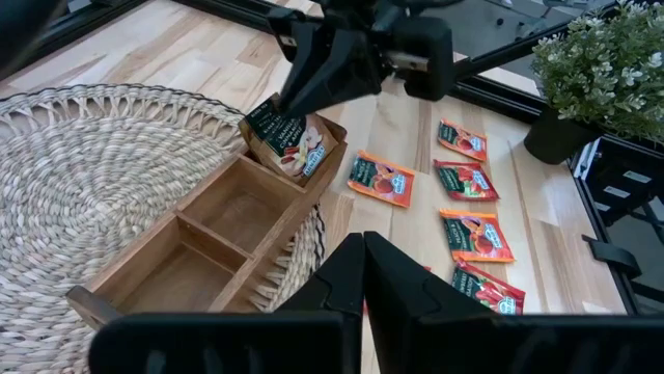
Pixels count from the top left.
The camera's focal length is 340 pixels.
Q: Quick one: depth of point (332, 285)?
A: approximately 0.070 m
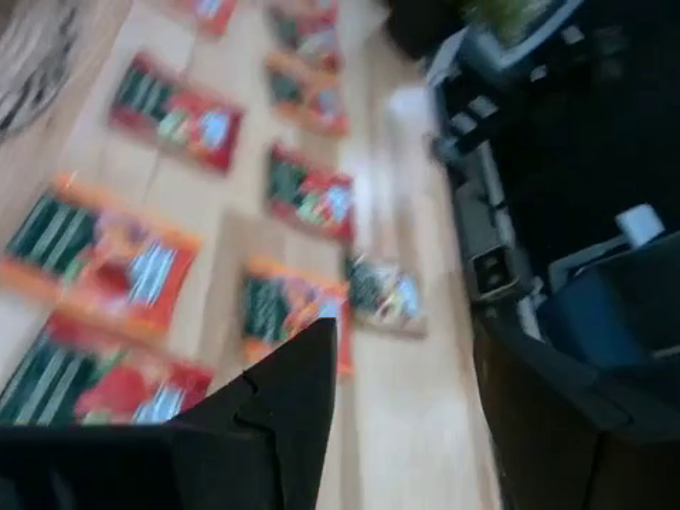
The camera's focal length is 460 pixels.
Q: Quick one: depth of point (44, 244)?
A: approximately 0.212 m
